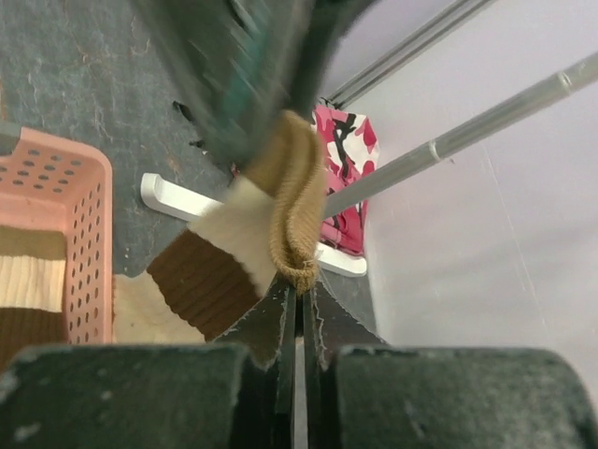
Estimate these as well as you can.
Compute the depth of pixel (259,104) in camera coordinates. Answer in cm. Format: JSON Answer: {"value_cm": 10.3}
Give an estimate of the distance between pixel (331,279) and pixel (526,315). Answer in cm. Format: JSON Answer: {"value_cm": 27.2}
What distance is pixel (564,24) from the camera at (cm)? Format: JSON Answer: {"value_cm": 58.8}
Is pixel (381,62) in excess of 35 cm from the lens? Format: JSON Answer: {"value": true}
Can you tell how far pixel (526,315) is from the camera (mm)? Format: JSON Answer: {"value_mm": 531}
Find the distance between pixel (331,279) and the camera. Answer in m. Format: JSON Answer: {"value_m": 0.617}
